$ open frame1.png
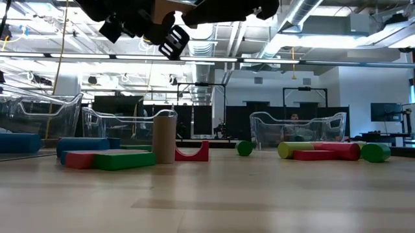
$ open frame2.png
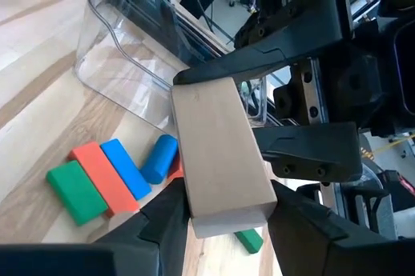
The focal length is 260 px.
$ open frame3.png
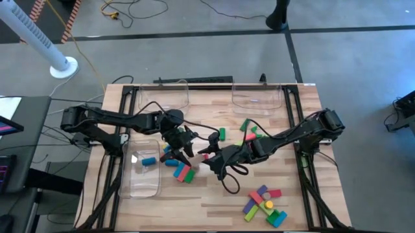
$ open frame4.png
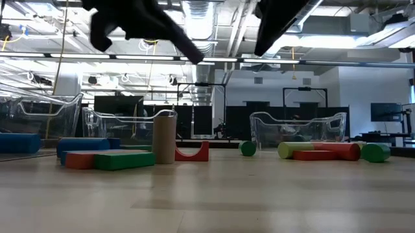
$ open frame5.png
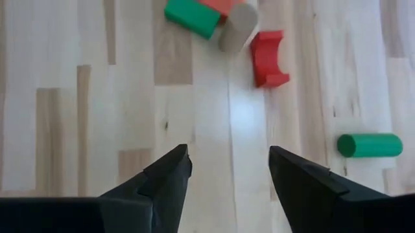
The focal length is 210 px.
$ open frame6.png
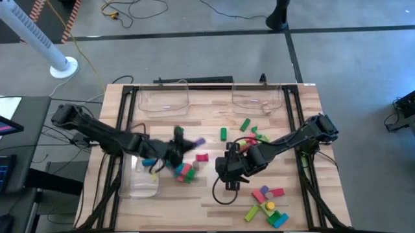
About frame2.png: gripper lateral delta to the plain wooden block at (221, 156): left 3 mm
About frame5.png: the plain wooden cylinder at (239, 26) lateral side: right
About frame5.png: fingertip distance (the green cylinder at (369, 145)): 221 mm
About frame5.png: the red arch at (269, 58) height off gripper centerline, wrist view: up 34 mm
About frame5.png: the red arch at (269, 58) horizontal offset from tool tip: right 61 mm
